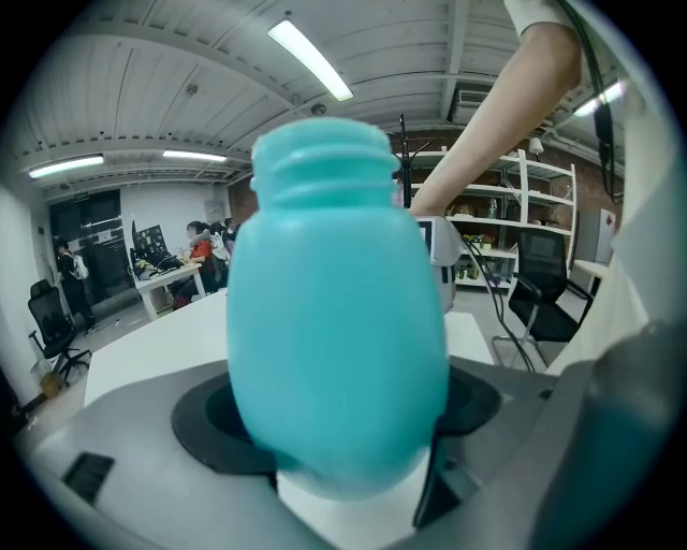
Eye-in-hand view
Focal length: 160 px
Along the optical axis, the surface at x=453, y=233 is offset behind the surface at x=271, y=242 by 12.0 cm.
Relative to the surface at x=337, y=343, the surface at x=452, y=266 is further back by 13.3 cm.
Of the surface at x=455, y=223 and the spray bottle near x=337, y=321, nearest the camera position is the spray bottle near x=337, y=321.
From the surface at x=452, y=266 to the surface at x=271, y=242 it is 20.5 cm.
